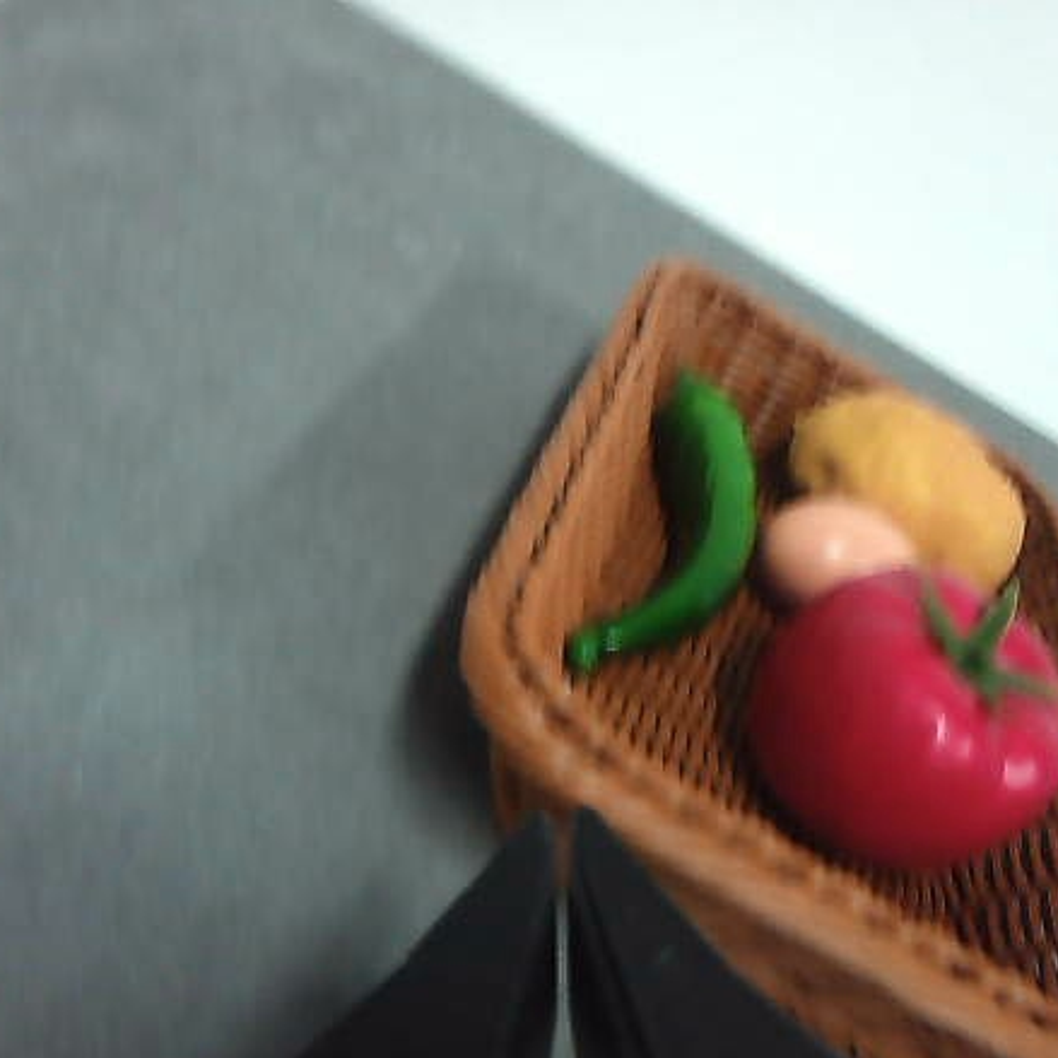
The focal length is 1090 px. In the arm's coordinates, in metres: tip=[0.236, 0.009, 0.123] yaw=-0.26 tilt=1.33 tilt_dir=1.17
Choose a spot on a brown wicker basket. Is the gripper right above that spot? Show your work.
Brown wicker basket: at (569, 724)
Where the gripper would land: below the picture
Error right in the picture ≈ 0.026 m
Error up in the picture ≈ 0.071 m
Picture right, in the arm's axes = (cos(yaw), sin(yaw)) = (cos(-0.26), sin(-0.26)) = (0.966, -0.257)
Picture up, in the arm's axes = (-sin(yaw), cos(yaw)) = (0.257, 0.966)
Move = error right · picture right + error up · picture up = 0.026 · (0.966, -0.257) + 0.071 · (0.257, 0.966) = (0.043, 0.062) m
Goal = tip + move = (0.236, 0.009) + (0.043, 0.062) = (0.279, 0.071) m
Length of the move = √(0.043² + 0.062²) = 0.075 m
Lined up (within 0.02 m)? 0.075 ≥ 0.02, so no
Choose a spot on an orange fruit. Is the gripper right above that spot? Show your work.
Orange fruit: at (912, 478)
Where the gripper would land: below the picture
Error right in the picture ≈ 0.159 m
Error up in the picture ≈ 0.251 m
Picture right, in the arm's axes = (cos(yaw), sin(yaw)) = (cos(-0.26), sin(-0.26)) = (0.966, -0.257)
Picture up, in the arm's axes = (-sin(yaw), cos(yaw)) = (0.257, 0.966)
Move = error right · picture right + error up · picture up = 0.159 · (0.966, -0.257) + 0.251 · (0.257, 0.966) = (0.218, 0.202) m
Goal = tip + move = (0.236, 0.009) + (0.218, 0.202) = (0.454, 0.211) m
Length of the move = √(0.218² + 0.202²) = 0.297 m
Lined up (within 0.02 m)? 0.297 ≥ 0.02, so no
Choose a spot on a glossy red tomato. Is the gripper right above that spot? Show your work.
Glossy red tomato: at (907, 716)
Where the gripper would land: below the picture
Error right in the picture ≈ 0.115 m
Error up in the picture ≈ 0.111 m
Picture right, in the arm's axes = (cos(yaw), sin(yaw)) = (cos(-0.26), sin(-0.26)) = (0.966, -0.257)
Picture up, in the arm's axes = (-sin(yaw), cos(yaw)) = (0.257, 0.966)
Move = error right · picture right + error up · picture up = 0.115 · (0.966, -0.257) + 0.111 · (0.257, 0.966) = (0.140, 0.078) m
Goal = tip + move = (0.236, 0.009) + (0.140, 0.078) = (0.376, 0.087) m
Length of the move = √(0.140² + 0.078²) = 0.160 m
Lined up (within 0.02 m)? 0.160 ≥ 0.02, so no
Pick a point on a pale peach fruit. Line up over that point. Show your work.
Pale peach fruit: at (827, 545)
Where the gripper would land: below the picture
Error right in the picture ≈ 0.129 m
Error up in the picture ≈ 0.213 m
Picture right, in the arm's axes = (cos(yaw), sin(yaw)) = (cos(-0.26), sin(-0.26)) = (0.966, -0.257)
Picture up, in the arm's axes = (-sin(yaw), cos(yaw)) = (0.257, 0.966)
Move = error right · picture right + error up · picture up = 0.129 · (0.966, -0.257) + 0.213 · (0.257, 0.966) = (0.179, 0.173) m
Goal = tip + move = (0.236, 0.009) + (0.179, 0.173) = (0.415, 0.182) m
Length of the move = √(0.179² + 0.173²) = 0.249 m
Lined up before the move (within 0.02 m)? 0.249 ≥ 0.02, so no
